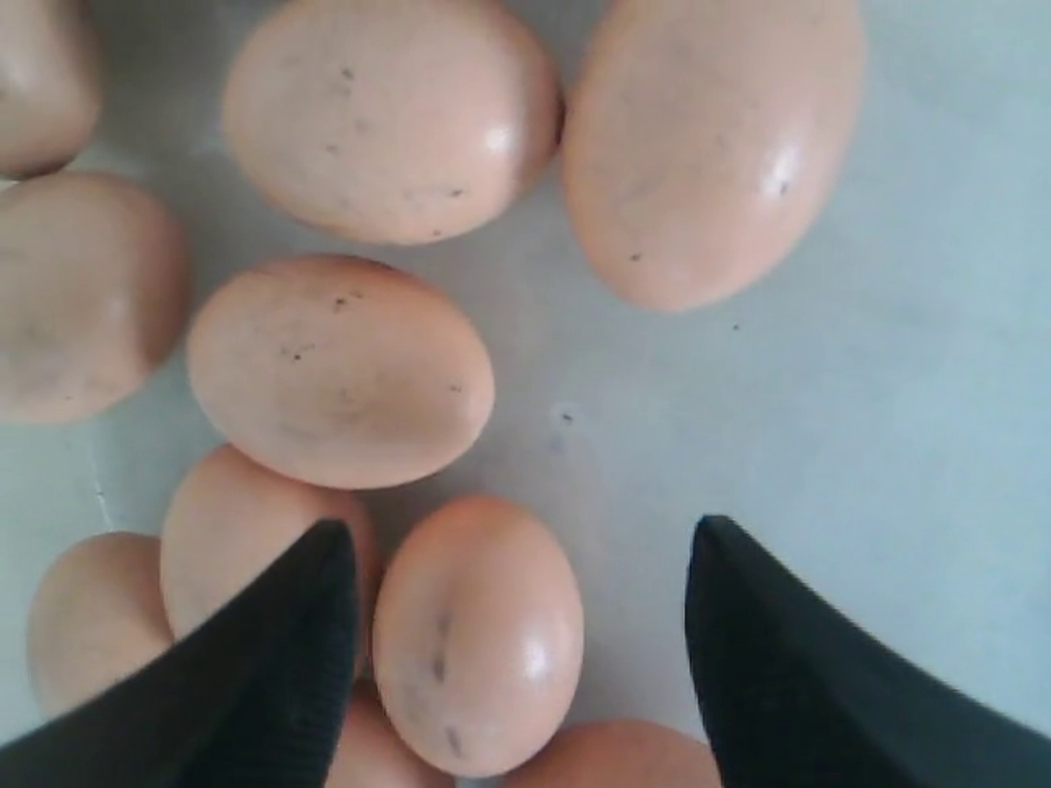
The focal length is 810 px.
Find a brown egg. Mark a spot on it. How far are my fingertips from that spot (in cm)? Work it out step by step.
Where the fingertips would meet: at (519, 574), depth ≈ 12.0 cm
Brown egg: at (480, 614), depth ≈ 14.2 cm
Ahead = object depth - fingertip depth = 14.2 - 12.0 = 2.2 cm
Right of the fingertips ≈ -0.7 cm
Down from the fingertips ≈ 1.3 cm
Distance = √(ahead² + right² + down²) = √(2.2² + (-0.7)² + 1.3²) = 2.6 cm
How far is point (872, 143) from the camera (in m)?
0.152
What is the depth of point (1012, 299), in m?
0.155
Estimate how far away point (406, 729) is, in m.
0.150
